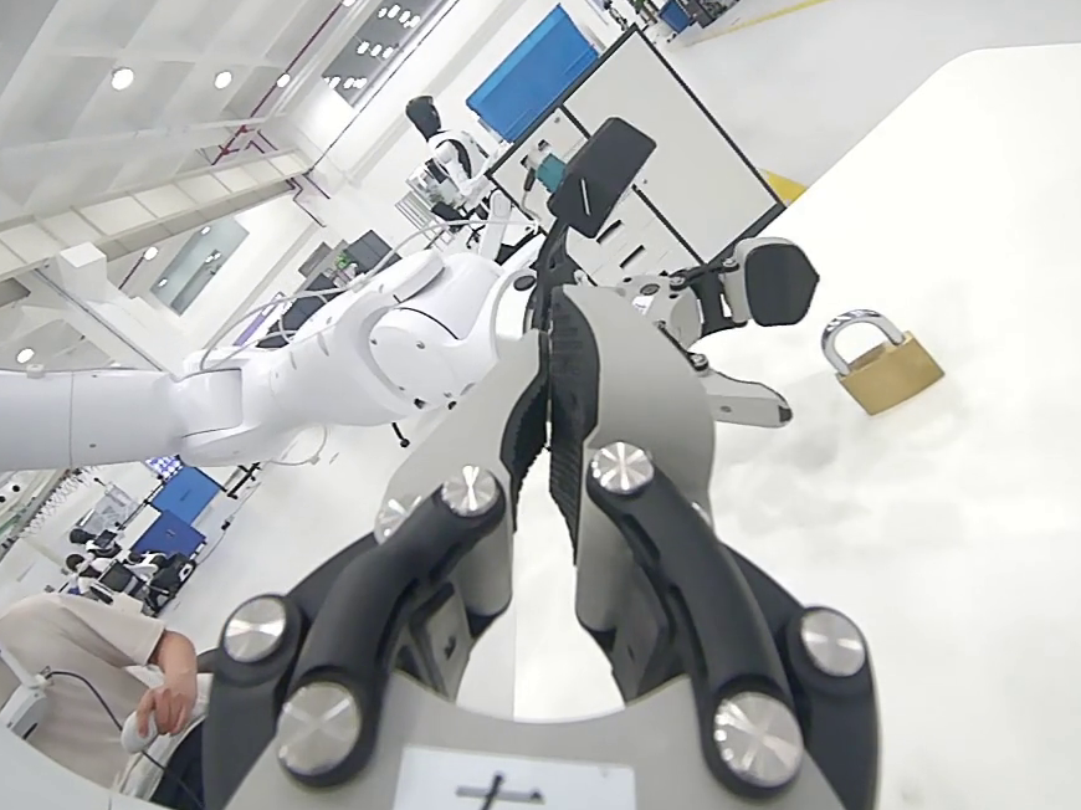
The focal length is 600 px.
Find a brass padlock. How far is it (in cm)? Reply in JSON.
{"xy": [897, 369], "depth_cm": 30.8}
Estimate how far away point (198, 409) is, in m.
0.512
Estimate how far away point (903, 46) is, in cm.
242.0
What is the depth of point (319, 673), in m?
0.063
